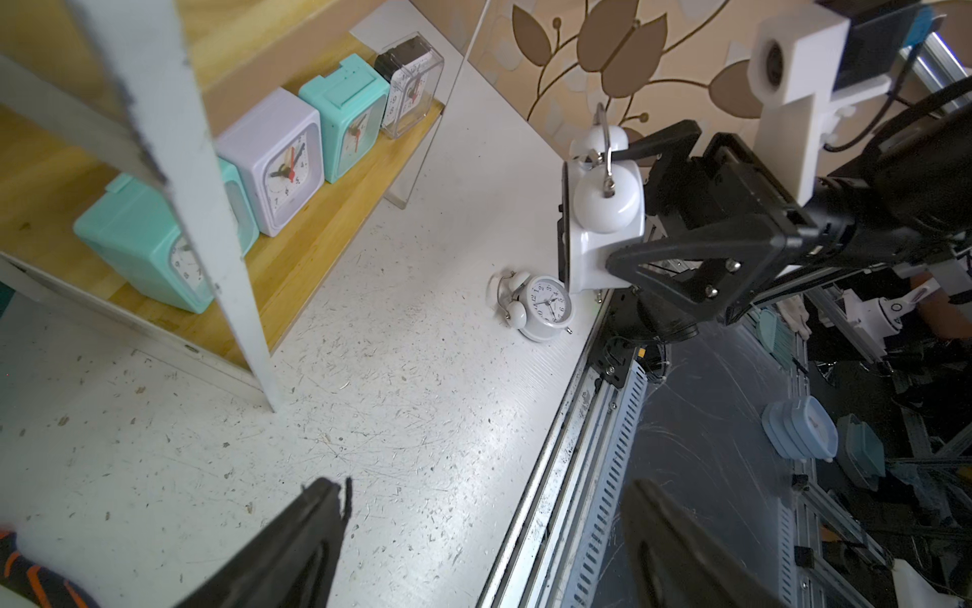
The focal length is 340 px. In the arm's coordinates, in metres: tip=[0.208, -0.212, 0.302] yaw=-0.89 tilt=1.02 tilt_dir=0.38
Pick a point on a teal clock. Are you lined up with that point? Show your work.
Teal clock: pixel (129, 229)
Going straight down, the gripper lands at: (354, 492)
Error right in the image ≈ -0.132 m
Error up in the image ≈ 0.093 m
Image right, in the arm's axes = (cos(yaw), sin(yaw)) = (cos(-0.89), sin(-0.89)) = (0.629, -0.777)
Image up, in the arm's axes = (-sin(yaw), cos(yaw)) = (0.777, 0.629)
Move = error right × image right + error up × image up = -0.132 × (0.629, -0.777) + 0.093 × (0.777, 0.629) = (-0.011, 0.161) m
Target = tip + move = (0.208, -0.212) + (-0.011, 0.161) = (0.197, -0.051) m
Distance to move = √((-0.011)² + 0.161²) = 0.161 m
Lined up (within 0.02 m)? 0.161 ≥ 0.02, so no
